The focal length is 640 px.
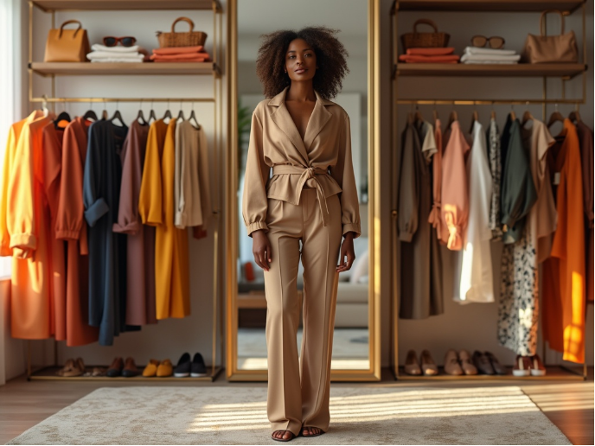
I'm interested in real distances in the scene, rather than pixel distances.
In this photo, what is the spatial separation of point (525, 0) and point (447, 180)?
119cm

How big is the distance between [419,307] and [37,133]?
248 centimetres

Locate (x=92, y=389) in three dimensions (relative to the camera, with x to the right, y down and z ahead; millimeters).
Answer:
(-1149, 935, 3613)

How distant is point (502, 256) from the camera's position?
4.04m

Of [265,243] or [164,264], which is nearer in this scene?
[265,243]

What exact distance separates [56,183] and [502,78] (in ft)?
9.39

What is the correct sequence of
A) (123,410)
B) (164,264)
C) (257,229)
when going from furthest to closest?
(164,264) → (123,410) → (257,229)

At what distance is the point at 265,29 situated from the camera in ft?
12.3

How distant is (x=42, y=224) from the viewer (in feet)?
12.2

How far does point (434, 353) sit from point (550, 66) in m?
1.93

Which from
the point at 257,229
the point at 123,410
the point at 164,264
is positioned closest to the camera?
the point at 257,229

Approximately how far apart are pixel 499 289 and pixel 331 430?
1.94 meters

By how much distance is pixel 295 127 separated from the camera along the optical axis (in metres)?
2.64

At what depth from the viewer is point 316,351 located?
2666 millimetres

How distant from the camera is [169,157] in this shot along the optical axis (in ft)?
12.5

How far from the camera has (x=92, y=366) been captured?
4180 millimetres

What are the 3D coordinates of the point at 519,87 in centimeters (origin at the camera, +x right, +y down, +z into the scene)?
(145, -88, 420)

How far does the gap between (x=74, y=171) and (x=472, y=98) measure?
2530mm

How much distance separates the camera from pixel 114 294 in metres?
3.72

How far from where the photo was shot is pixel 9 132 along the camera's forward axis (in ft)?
12.1

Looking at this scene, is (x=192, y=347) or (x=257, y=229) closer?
(x=257, y=229)

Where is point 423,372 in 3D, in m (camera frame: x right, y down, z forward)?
(0.77, 0.91, 3.93)

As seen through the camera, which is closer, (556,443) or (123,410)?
(556,443)
